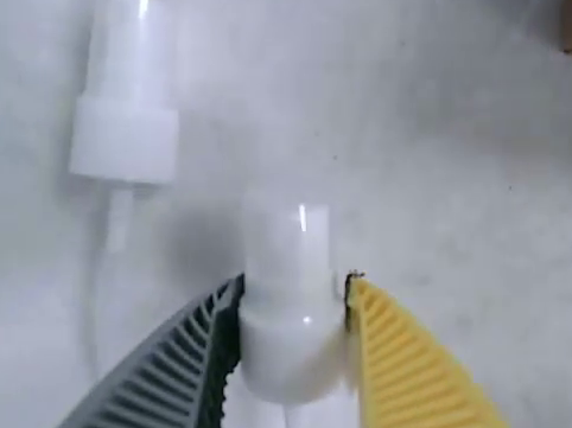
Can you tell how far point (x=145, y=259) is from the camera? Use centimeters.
~13.8 centimeters

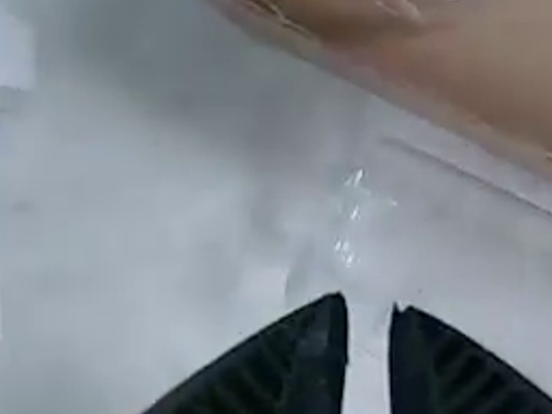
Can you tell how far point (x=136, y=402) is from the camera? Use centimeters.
~22.9 centimeters

